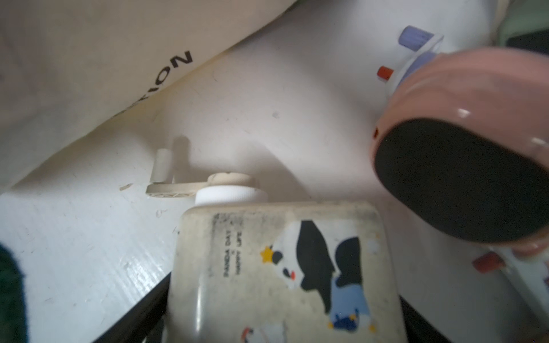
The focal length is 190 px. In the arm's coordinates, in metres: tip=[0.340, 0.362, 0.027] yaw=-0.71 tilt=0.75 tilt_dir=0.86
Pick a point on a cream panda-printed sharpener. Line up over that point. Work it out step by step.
Cream panda-printed sharpener: pixel (283, 272)
Where the gripper would land: (274, 279)
Error right in the image ≈ 0.002 m
Error up in the image ≈ 0.010 m
Image right, in the arm's axes = (cos(yaw), sin(yaw)) = (cos(-0.71), sin(-0.71)) = (0.758, -0.652)
Image up, in the arm's axes = (-sin(yaw), cos(yaw)) = (0.652, 0.758)
Move = error right × image right + error up × image up = 0.002 × (0.758, -0.652) + 0.010 × (0.652, 0.758) = (0.008, 0.006) m
Goal = tip + move = (0.340, 0.362) + (0.008, 0.006) = (0.348, 0.368) m
Length of the move = √(0.008² + 0.006²) = 0.010 m
Lined up before the move (within 0.02 m)? 0.010 < 0.02, so yes
